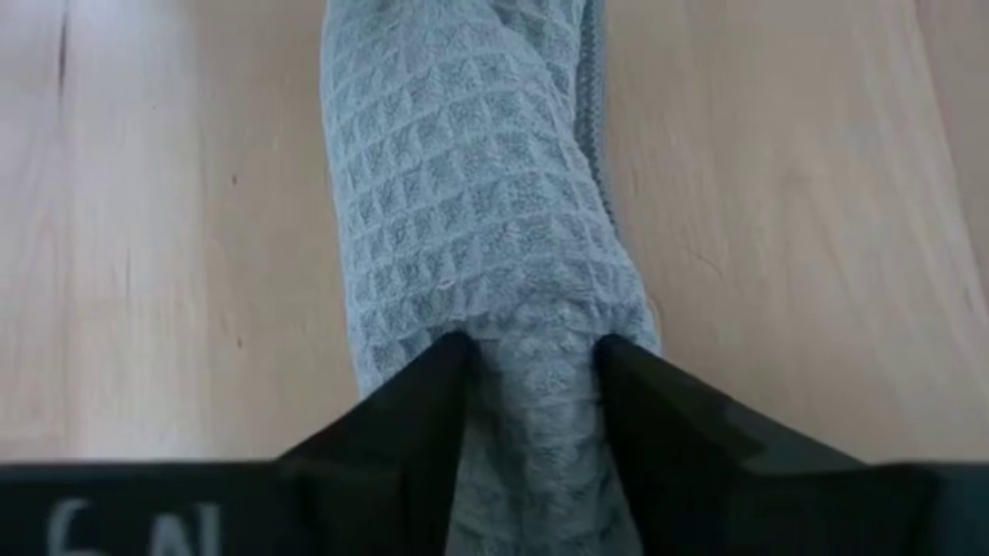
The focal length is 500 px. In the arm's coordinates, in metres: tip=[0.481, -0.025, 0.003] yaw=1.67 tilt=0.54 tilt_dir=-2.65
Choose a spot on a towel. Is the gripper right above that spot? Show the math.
Towel: pixel (482, 254)
Going straight down, the gripper lands at: (540, 363)
Offset right in the picture ≈ -0.011 m
Offset up in the picture ≈ 0.023 m
Picture right, in the arm's axes = (cos(yaw), sin(yaw)) = (cos(1.67), sin(1.67)) = (-0.099, 0.995)
Picture up, in the arm's axes = (-sin(yaw), cos(yaw)) = (-0.995, -0.099)
Move = offset right × picture right + offset up × picture up = -0.011 × (-0.099, 0.995) + 0.023 × (-0.995, -0.099) = (-0.022, -0.013) m
Target = tip + move = (0.481, -0.025) + (-0.022, -0.013) = (0.459, -0.038) m
Length of the move = √((-0.022)² + (-0.013)²) = 0.026 m
Lined up (within 0.02 m)? 0.026 ≥ 0.02, so no
